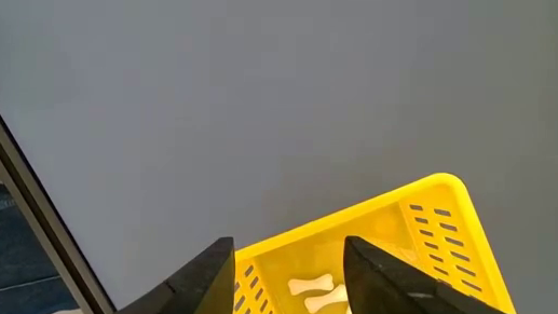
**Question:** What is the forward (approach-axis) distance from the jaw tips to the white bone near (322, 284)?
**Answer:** Close to 74 millimetres.

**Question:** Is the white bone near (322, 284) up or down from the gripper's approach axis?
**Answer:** Go down.

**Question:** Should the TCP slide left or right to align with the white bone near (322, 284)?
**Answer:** Right, no doubt.

